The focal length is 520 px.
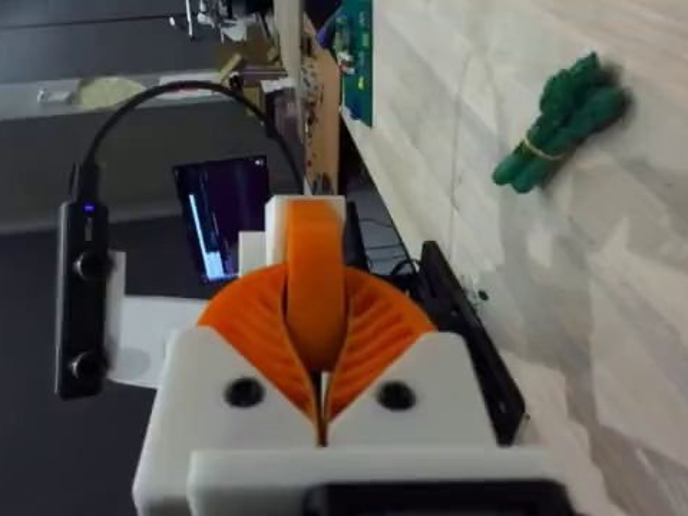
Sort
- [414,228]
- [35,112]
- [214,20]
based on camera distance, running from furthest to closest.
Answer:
[214,20] → [35,112] → [414,228]

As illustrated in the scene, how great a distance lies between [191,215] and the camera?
2.190m

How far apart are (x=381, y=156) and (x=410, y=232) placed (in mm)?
139

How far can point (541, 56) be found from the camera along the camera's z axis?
1.052 ft

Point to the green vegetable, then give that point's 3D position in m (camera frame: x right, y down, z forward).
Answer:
(559, 121), at (0.109, -0.070, 0.274)

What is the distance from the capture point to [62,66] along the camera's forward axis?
13.183 ft

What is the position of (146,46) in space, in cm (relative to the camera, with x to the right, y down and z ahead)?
(-174.8, -187.8, 450.8)

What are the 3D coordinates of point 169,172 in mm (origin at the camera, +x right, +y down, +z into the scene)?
(-1253, -614, 3682)

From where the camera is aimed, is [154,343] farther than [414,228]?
No

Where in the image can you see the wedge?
(314,273)

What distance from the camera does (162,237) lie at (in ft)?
12.089

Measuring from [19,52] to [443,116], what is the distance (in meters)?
4.882

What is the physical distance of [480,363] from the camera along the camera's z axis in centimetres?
43.6

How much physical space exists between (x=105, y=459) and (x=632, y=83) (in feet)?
7.996

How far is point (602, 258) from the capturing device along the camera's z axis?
28.7cm

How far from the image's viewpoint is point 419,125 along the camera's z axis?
0.539m

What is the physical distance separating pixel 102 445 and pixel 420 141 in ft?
7.376

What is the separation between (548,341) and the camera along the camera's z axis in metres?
0.350

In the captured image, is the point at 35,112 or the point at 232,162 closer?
the point at 232,162
